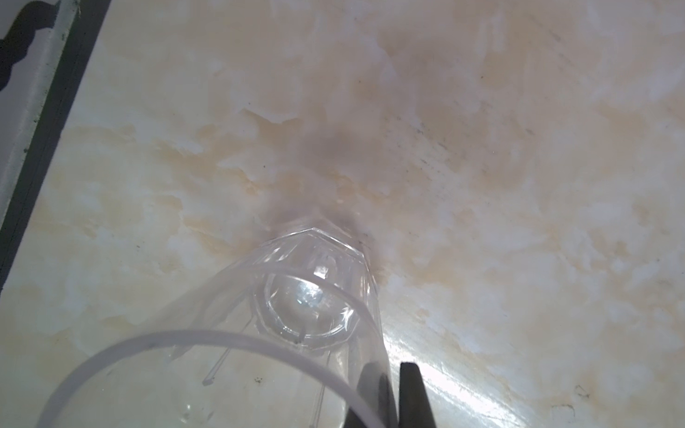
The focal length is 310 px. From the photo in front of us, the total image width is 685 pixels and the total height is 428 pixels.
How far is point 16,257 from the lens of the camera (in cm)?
18.7

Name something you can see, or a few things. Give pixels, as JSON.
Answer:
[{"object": "dark frame strip", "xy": [41, 136]}]

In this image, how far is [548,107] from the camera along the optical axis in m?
0.13

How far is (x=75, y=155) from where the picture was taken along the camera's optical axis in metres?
0.17

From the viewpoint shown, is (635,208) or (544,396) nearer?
(635,208)

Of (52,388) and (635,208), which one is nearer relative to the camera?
(635,208)

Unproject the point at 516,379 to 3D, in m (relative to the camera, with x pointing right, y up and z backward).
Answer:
(0.092, -0.082, -0.155)

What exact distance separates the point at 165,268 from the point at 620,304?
23.1 cm

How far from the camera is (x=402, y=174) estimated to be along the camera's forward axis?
0.479 ft

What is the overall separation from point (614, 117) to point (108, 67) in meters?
0.23

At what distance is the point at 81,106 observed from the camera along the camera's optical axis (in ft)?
0.55

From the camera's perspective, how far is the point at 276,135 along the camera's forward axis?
6.01 inches

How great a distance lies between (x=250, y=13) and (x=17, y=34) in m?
0.15

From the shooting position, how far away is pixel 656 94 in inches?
4.75

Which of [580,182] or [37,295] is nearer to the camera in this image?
[580,182]

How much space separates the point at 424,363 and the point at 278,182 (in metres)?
0.12

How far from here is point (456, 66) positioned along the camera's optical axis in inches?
5.25

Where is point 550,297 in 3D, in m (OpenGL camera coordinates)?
(0.105, -0.039, -0.144)
